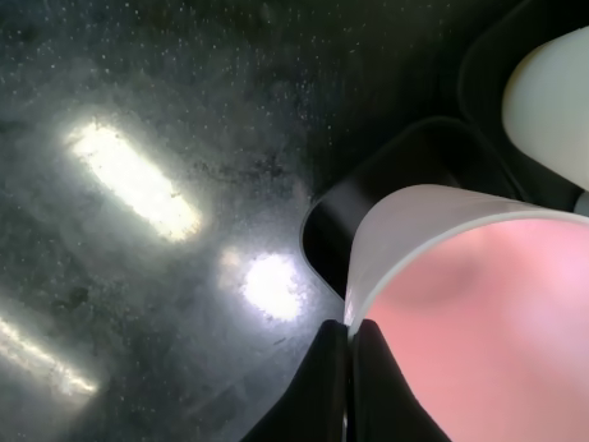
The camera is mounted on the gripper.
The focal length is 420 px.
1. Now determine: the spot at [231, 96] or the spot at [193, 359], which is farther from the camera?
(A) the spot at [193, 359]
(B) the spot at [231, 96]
A
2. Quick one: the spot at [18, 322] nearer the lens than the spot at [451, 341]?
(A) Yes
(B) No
B
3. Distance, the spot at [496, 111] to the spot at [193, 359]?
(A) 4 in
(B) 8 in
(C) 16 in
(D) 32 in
B
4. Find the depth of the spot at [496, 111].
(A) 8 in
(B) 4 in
A
